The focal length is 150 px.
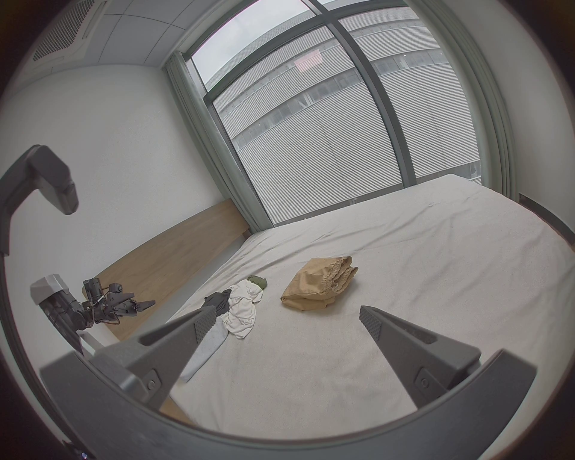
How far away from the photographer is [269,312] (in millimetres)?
556

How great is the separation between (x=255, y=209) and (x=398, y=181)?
4.447 ft

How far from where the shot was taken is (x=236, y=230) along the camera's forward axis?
1.526 m

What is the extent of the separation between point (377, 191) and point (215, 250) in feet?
4.860

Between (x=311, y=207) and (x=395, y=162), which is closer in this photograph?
(x=395, y=162)

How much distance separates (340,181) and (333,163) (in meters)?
0.165

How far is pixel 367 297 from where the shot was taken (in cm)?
41.9

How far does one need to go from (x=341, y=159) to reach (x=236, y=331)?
4.488 feet

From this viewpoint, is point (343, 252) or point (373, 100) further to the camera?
point (373, 100)

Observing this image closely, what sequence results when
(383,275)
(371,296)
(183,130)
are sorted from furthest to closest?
1. (183,130)
2. (383,275)
3. (371,296)

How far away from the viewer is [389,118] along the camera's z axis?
33.18 inches

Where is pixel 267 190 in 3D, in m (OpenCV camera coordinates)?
(-0.198, -0.419, 1.567)

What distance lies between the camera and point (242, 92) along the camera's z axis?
1180 mm

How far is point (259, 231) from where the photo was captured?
1670 mm

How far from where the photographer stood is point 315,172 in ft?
4.347

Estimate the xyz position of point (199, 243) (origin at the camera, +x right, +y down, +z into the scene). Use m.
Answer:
(-0.710, 0.099, 1.160)

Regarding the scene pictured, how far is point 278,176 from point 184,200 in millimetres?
890

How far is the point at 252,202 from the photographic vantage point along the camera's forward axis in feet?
4.996

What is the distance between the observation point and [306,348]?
36.4 cm

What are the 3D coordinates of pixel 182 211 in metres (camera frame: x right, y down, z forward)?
(-0.884, -0.164, 1.154)

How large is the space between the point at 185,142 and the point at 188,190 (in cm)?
57.6

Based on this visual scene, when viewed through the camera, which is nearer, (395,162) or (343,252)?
(343,252)

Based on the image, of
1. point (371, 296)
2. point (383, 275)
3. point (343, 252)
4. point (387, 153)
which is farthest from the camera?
point (387, 153)
